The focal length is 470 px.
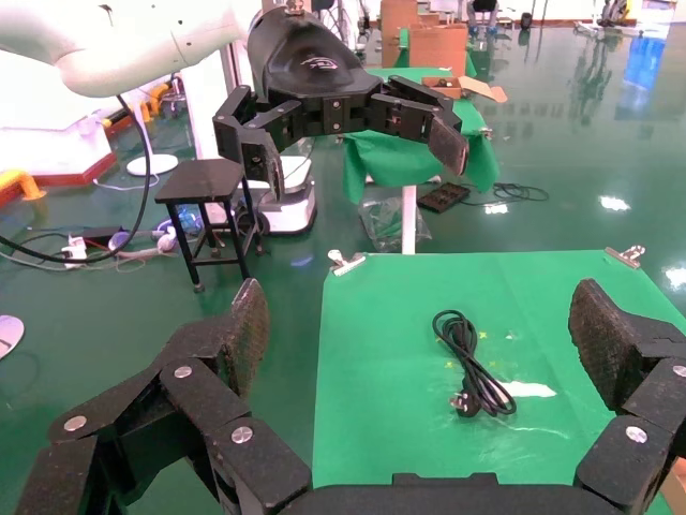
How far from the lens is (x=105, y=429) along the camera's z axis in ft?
0.295

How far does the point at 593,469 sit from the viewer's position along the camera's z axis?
0.068 meters

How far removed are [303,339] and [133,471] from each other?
4.810 ft

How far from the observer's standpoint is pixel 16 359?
1556 millimetres

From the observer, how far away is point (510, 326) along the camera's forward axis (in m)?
0.701

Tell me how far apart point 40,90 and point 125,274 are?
3.840ft

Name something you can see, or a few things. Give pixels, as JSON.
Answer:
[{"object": "power cord", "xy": [475, 366]}]

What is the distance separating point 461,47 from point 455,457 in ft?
9.968

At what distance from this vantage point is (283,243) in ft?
6.746

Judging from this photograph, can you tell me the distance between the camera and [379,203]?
7.113 ft

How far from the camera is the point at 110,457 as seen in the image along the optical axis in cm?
9.0

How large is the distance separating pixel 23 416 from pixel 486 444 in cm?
136.4

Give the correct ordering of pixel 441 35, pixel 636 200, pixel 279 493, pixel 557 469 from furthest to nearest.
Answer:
pixel 441 35
pixel 636 200
pixel 557 469
pixel 279 493

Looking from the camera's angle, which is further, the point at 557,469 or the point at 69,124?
the point at 69,124

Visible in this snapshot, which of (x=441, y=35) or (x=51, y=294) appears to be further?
(x=441, y=35)

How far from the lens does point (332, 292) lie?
799mm

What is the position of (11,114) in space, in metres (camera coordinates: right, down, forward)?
(-1.568, -0.680, 2.369)

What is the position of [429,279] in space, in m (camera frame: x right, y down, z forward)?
(0.153, 0.039, 0.816)
